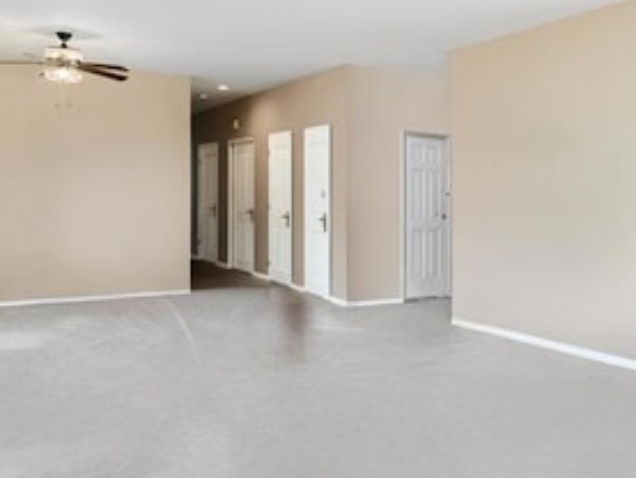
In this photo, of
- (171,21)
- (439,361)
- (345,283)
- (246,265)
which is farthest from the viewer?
(246,265)

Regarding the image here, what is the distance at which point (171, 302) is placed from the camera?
26.8 ft

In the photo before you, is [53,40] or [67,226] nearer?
[53,40]

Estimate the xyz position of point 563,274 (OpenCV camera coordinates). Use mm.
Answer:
(1957, 284, 5434)

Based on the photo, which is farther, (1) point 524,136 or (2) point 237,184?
(2) point 237,184

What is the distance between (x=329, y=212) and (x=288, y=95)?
200 centimetres

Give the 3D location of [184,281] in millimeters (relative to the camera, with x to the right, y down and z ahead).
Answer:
(-1588, 532, 8923)

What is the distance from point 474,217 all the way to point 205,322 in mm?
2721

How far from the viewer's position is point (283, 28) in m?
6.25

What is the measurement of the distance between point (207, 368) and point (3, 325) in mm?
2760

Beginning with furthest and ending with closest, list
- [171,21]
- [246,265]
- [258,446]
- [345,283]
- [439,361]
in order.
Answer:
[246,265] → [345,283] → [171,21] → [439,361] → [258,446]

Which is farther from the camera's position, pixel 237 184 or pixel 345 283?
pixel 237 184

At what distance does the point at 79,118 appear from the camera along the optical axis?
8314 mm

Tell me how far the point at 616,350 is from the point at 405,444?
2357 millimetres

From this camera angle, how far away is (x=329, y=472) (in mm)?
3108

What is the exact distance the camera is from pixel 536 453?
3245 mm

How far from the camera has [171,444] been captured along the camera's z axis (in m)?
3.55

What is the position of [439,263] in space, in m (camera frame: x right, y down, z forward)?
(1.49, 0.30, 8.43)

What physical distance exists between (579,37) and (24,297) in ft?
20.6

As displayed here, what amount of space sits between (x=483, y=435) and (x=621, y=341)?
199cm

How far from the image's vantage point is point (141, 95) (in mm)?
8617

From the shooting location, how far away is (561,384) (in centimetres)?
445

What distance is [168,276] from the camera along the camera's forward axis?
8.83 m
